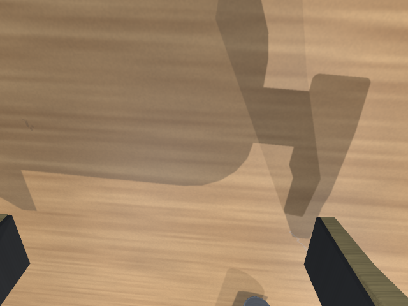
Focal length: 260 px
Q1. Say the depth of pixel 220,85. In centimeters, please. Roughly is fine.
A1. about 7 centimeters

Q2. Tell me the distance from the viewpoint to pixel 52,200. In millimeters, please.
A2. about 105 millimeters

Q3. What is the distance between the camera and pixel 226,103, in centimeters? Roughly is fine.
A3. about 8 centimeters

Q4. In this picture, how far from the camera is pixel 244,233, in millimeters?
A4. about 106 millimeters

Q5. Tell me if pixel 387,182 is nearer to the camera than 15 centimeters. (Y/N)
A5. Y

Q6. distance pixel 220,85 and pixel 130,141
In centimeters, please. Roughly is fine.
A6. about 4 centimeters

